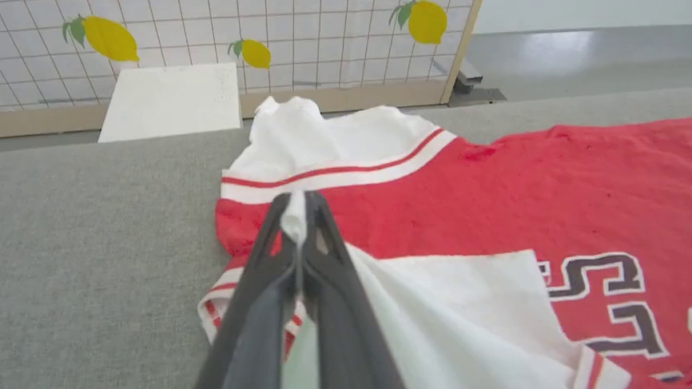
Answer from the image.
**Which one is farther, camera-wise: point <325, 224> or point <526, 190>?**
Point <526, 190>.

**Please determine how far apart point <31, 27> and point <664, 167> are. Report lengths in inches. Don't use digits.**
Thirty-three inches.

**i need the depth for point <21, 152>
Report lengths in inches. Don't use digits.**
Ten inches.

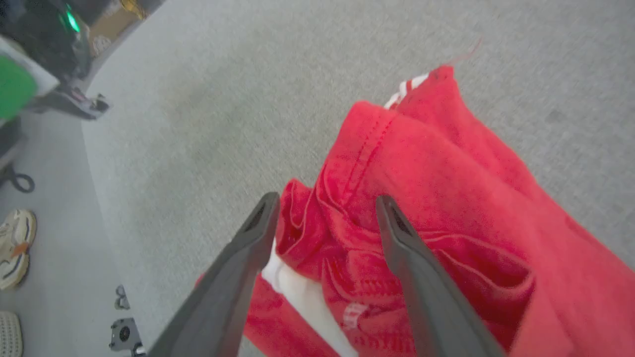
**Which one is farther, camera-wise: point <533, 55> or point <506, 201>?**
Point <533, 55>.

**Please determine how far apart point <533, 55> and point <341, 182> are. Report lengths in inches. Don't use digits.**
Six inches.

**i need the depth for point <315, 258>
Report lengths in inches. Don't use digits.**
Five inches.

